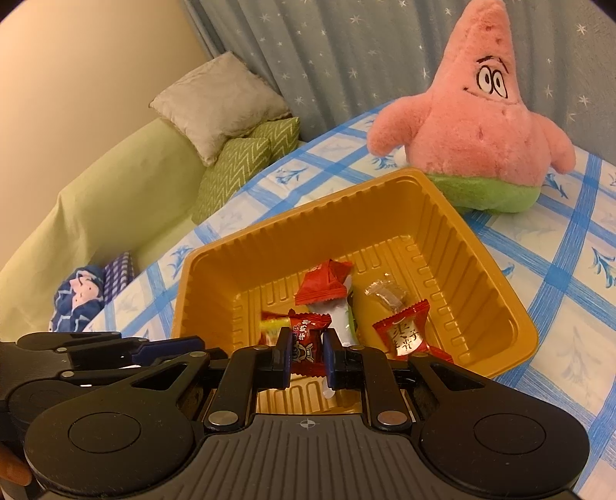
From the camera, the point at 275,139 is more distant than the point at 417,217 by 640 millimetres.
Between the point at 417,141 and the point at 162,57, the nearer to the camera turns out to be the point at 417,141.
From where the picture was taken, the point at 218,325 is about 293 millimetres away.
From the lens, the point at 148,329 is about 349 millimetres away.
The segment joining the point at 148,329 and the point at 218,325 has a length of 139 millimetres.
Measured from the camera, the point at 131,123 is 1058 millimetres away.
